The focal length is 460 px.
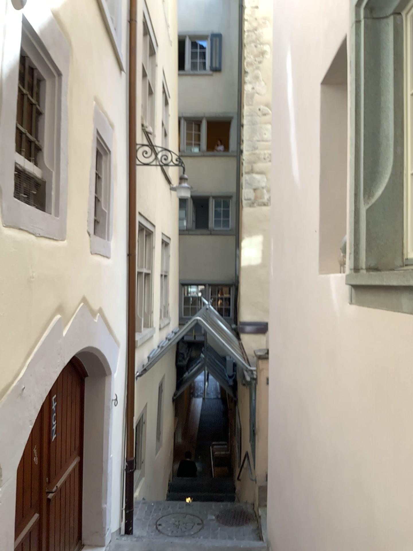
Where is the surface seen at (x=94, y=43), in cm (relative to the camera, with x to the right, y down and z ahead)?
(-94, -192, 385)

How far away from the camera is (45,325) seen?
2742 mm

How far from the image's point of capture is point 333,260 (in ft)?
8.71

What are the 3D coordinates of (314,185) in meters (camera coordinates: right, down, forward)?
(0.68, -0.57, 2.95)

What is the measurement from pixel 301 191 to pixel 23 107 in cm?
185

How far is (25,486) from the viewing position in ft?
10.8

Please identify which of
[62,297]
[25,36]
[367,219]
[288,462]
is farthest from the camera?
[288,462]

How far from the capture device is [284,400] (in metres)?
4.07

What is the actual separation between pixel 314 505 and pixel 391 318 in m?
1.72

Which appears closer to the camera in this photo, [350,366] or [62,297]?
[350,366]

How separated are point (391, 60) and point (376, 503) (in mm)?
1907

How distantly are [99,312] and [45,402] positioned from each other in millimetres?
941

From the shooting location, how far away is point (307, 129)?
312 cm

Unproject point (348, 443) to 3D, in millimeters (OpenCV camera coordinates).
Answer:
(658, 790, 2158)

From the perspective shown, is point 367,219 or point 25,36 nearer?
point 367,219

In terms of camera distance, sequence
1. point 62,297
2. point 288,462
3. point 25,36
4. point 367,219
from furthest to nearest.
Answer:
point 288,462, point 62,297, point 25,36, point 367,219

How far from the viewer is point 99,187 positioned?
13.4ft

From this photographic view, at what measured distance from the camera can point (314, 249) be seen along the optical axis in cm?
300

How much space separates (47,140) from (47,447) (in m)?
2.34

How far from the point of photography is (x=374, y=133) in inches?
84.4

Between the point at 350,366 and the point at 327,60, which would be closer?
the point at 350,366

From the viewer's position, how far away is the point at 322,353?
273 cm

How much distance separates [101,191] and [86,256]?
758 mm
